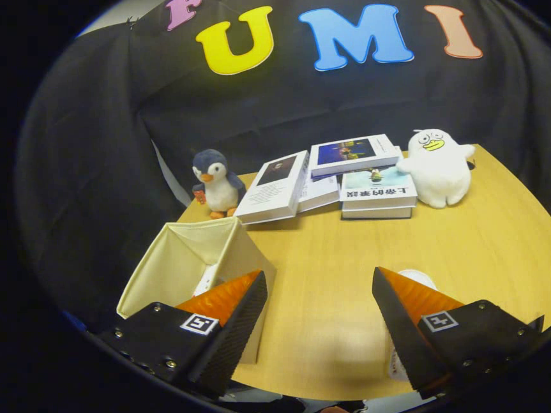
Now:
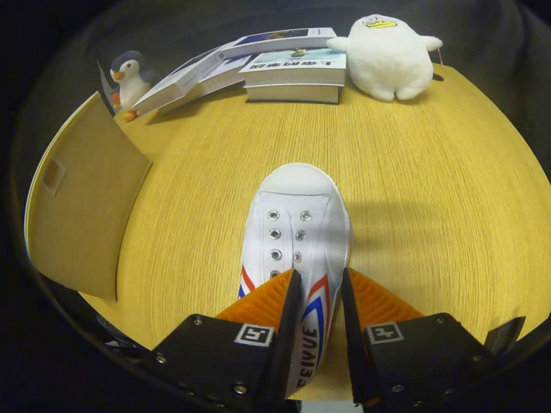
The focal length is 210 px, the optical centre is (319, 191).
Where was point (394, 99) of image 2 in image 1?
[446, 206]
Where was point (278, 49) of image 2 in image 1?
[356, 169]
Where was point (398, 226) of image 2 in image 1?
[461, 292]
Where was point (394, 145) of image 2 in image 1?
[452, 244]
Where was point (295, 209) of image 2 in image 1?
hidden
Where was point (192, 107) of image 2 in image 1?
[293, 220]
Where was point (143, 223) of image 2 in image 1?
[283, 315]
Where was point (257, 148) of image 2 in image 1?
[368, 258]
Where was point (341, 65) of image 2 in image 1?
[413, 191]
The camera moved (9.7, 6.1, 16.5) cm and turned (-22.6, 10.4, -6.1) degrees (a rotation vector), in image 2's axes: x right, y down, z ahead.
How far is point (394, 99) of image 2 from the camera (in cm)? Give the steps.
Same point in image 1: (446, 206)
Lens distortion: too large to triangulate
Depth by eye ≈ 31.0 cm
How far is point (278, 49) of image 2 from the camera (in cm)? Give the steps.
Same point in image 1: (356, 169)
Lens distortion: too large to triangulate
Depth by eye ≈ 31.7 cm
